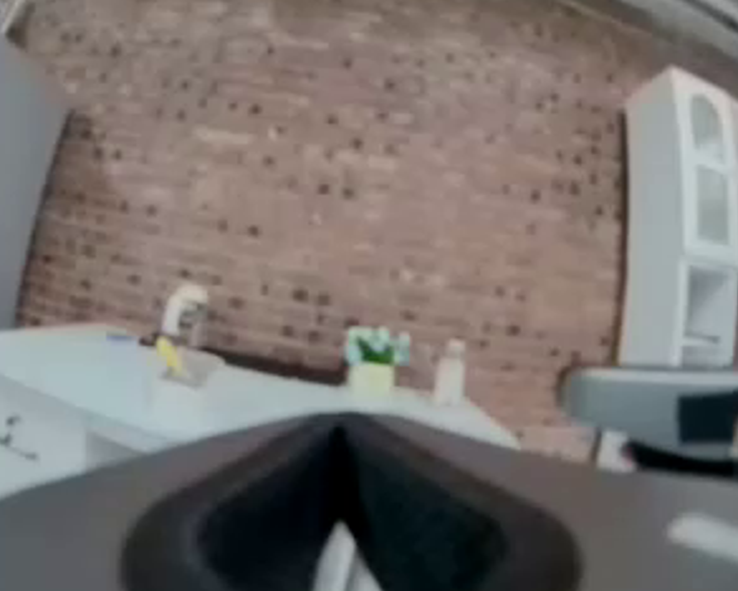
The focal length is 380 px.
Identify whichever of the spot at column 61, row 357 and the spot at column 188, row 137 lies farther from the camera.
[a] the spot at column 188, row 137 [b] the spot at column 61, row 357

a

what is distance of the spot at column 494, row 382 to the camera
[a] 123.7 cm [b] 59.8 cm

a

What's the range from the camera to the spot at column 1, row 387?
[a] 52.3 cm [b] 105.6 cm [c] 25.9 cm [d] 12.8 cm

a

Estimate, in the real 3D scene, the distance from the spot at column 1, row 387 to the spot at column 61, row 357.
[a] 15.9 cm [b] 32.8 cm

a

what is distance of the spot at column 590, row 195 to the camera
[a] 127.5 cm [b] 242.3 cm

a

Does the spot at column 483, row 178 lie farther from the camera than the spot at column 468, row 468?
[a] Yes [b] No

a

